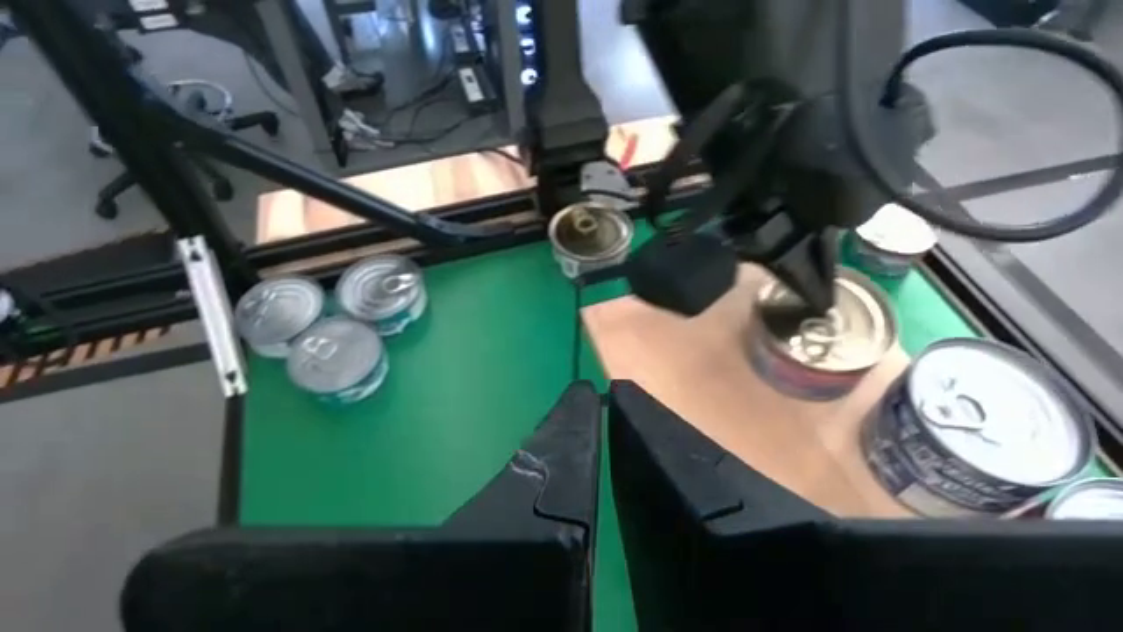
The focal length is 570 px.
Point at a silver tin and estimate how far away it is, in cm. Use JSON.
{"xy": [379, 290], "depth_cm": 58.9}
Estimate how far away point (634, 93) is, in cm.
241.1
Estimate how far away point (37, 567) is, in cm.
122.8
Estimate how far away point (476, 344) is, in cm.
58.4
